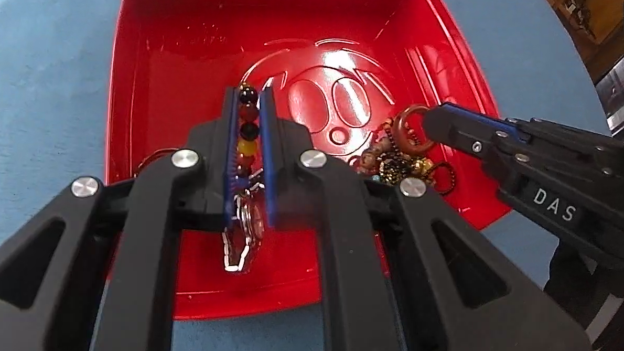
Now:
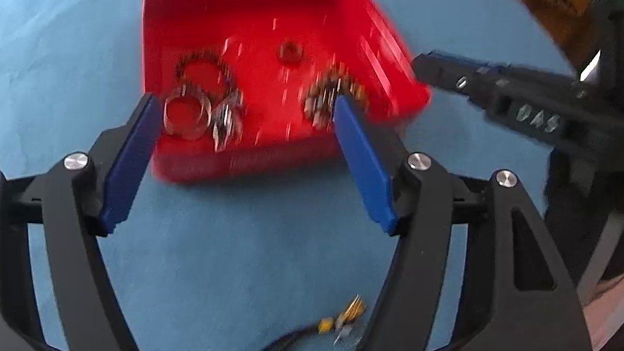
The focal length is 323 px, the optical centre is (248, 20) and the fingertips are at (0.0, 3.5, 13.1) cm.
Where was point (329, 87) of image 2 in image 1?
[388, 156]
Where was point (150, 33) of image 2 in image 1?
[129, 43]
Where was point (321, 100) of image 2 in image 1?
[377, 178]
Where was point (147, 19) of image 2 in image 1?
[126, 20]
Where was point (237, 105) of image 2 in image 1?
[257, 188]
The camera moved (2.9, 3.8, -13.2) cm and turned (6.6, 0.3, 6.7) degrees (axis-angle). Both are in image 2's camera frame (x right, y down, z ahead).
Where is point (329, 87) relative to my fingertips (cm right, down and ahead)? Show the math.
Match in image 1: (388, 156)
Lens distortion: too large to triangulate
Depth ≈ 33.2 cm
Right of the camera ≈ 8.6 cm
Down from the camera ≈ 7.2 cm
Offset = (right, down, depth) − fingertips = (8.6, 7.2, 33.2) − (0.0, 3.5, 13.1) = (8.6, 3.7, 20.1) cm
Between the fingers? no
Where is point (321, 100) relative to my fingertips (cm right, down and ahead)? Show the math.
Match in image 1: (377, 178)
Lens distortion: too large to triangulate
Depth ≈ 31.9 cm
Right of the camera ≈ 7.5 cm
Down from the camera ≈ 8.3 cm
Offset = (right, down, depth) − fingertips = (7.5, 8.3, 31.9) − (0.0, 3.5, 13.1) = (7.5, 4.8, 18.8) cm
Between the fingers? no
